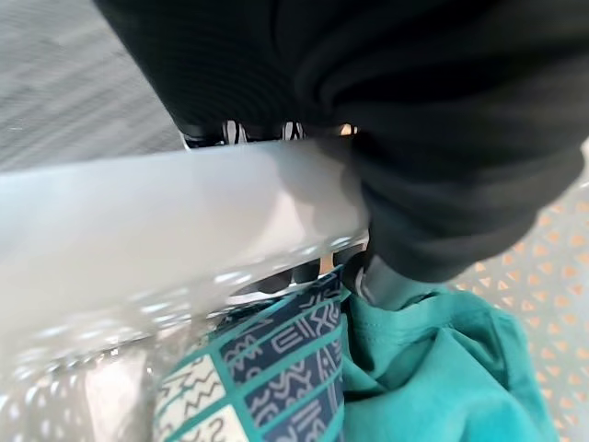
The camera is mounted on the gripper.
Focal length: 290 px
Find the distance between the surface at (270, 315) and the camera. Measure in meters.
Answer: Its depth is about 0.094 m.
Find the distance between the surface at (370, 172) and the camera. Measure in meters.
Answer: Its depth is about 0.068 m.
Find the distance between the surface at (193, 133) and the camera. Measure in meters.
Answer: Its depth is about 0.089 m.
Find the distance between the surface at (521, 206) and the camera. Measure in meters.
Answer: Its depth is about 0.062 m.
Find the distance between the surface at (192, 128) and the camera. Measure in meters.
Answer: Its depth is about 0.085 m.
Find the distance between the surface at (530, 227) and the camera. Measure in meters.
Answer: Its depth is about 0.073 m.
